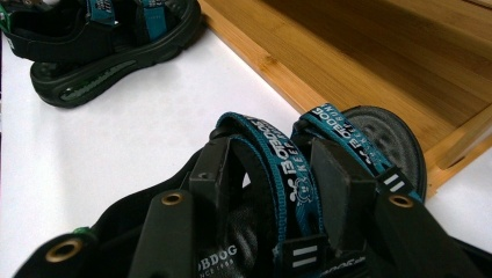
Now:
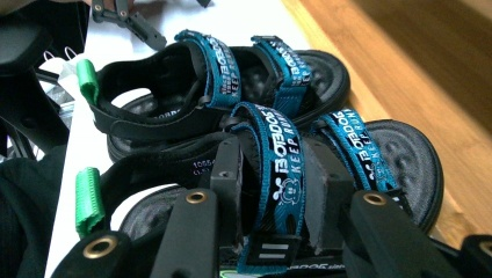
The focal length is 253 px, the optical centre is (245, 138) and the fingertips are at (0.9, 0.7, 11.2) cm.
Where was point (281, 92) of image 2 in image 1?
[146, 13]
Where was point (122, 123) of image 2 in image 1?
[34, 43]
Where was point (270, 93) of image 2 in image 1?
[141, 16]
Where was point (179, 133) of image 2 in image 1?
[82, 53]
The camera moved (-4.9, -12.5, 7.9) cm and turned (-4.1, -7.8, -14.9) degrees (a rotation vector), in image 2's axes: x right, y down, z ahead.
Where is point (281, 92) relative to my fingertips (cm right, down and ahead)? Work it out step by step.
Same point in image 1: (146, 13)
Lens distortion: small
Corrected for the turn = (146, 13) rotated by (4.1, 7.8, 14.9) degrees = (218, -23)
Parallax in y = -23 − 92 = -115 px
Pixels from centre = -23 − 138 = -161 px
Depth = (focal length × move down − pixels from centre × move ahead) / parallax = (253 × (-12.5) − (-161) × 7.9) / (-115) = (-3162.5 − (-1271.9)) / (-115) = -1890.6 / (-115) = 16.4 cm
Right of the camera = (x − centre x) × depth / focal length = (281 − 245) × 16.4 / 253 = 2.3 cm
Down from the camera = (y − centre y) × depth / focal length = (92 − 138) × 16.4 / 253 = -3.0 cm
Offset = (right, down, depth) − fingertips = (2.3, -3.0, 16.4) − (0.9, 0.7, 11.2) = (1.4, -3.7, 5.2) cm
Between the fingers? no
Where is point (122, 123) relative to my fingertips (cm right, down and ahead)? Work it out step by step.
Same point in image 1: (34, 43)
Lens distortion: small
Corrected for the turn = (34, 43) rotated by (4.1, 7.8, 14.9) degrees = (111, -13)
Parallax in y = -13 − 123 = -136 px
Pixels from centre = -13 − 138 = -151 px
Depth = (focal length × move down − pixels from centre × move ahead) / parallax = (253 × (-12.5) − (-151) × 7.9) / (-136) = (-3162.5 − (-1192.9)) / (-136) = -1969.6 / (-136) = 14.5 cm
Right of the camera = (x − centre x) × depth / focal length = (122 − 245) × 14.5 / 253 = -7.0 cm
Down from the camera = (y − centre y) × depth / focal length = (123 − 138) × 14.5 / 253 = -0.9 cm
Offset = (right, down, depth) − fingertips = (-7.0, -0.9, 14.5) − (0.9, 0.7, 11.2) = (-7.9, -1.6, 3.3) cm
Between the fingers? no
